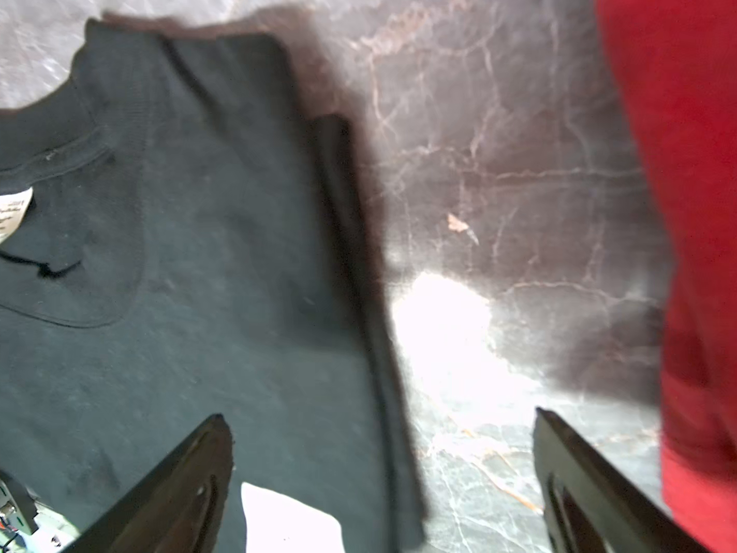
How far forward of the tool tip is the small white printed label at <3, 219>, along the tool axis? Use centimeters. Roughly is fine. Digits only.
9
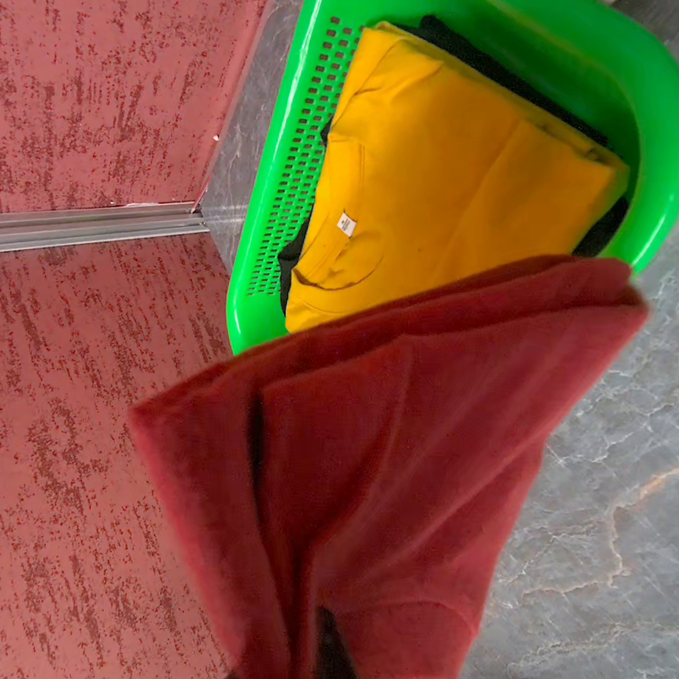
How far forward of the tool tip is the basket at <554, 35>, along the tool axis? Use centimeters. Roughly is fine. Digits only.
18
